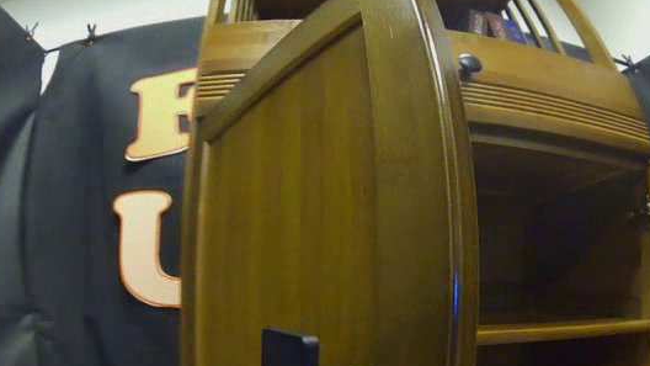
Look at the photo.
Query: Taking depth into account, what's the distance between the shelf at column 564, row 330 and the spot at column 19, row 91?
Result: 147.1 centimeters
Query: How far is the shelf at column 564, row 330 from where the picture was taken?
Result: 35.5 centimeters
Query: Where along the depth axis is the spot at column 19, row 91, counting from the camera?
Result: 96.2 centimeters
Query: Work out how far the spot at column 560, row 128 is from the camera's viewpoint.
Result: 41.7 centimeters
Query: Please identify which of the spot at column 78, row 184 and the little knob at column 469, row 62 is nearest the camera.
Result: The little knob at column 469, row 62
